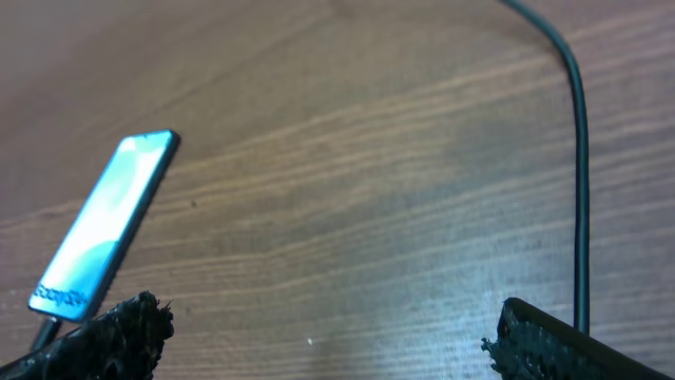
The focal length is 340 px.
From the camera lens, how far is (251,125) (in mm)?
264

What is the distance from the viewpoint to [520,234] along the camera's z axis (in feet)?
0.475

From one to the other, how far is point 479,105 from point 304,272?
131mm

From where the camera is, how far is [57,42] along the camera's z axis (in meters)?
0.597

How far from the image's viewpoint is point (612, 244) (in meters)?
0.129

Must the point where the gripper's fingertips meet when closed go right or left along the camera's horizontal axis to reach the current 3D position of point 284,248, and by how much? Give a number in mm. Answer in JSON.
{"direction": "left", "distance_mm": 28}

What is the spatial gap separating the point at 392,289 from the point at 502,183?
0.234 ft

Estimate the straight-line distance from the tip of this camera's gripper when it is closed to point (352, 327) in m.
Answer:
0.067

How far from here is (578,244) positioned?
0.134m

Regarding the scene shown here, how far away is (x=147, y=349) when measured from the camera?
85 mm

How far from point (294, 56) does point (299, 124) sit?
81 millimetres

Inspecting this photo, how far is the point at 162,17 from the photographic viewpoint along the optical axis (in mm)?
484

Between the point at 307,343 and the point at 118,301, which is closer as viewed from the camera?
the point at 307,343

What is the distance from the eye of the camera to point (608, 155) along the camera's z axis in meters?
0.146

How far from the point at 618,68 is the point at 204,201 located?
0.827ft

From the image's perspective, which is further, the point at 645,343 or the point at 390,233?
the point at 390,233

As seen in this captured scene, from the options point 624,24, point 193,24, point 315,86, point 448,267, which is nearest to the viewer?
point 448,267

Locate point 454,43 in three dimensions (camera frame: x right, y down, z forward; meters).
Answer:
(0.076, -0.092, 0.217)

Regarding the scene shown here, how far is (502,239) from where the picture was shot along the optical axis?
14.7 cm

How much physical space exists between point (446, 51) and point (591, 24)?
0.246 ft

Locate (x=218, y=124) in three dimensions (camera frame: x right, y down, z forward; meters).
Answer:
(-0.096, -0.053, 0.284)

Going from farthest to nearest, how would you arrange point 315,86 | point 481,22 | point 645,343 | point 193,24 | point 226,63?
point 193,24
point 226,63
point 315,86
point 481,22
point 645,343

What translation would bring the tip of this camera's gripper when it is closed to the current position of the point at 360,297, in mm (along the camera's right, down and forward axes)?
(12, 16, 66)

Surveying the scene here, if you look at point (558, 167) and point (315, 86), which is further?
point (315, 86)

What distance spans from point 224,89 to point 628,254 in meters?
0.302

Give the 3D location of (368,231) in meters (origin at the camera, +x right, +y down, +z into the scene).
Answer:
(0.018, 0.022, 0.176)

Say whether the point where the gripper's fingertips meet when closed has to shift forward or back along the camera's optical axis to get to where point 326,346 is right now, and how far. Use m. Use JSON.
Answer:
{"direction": "forward", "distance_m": 0.061}
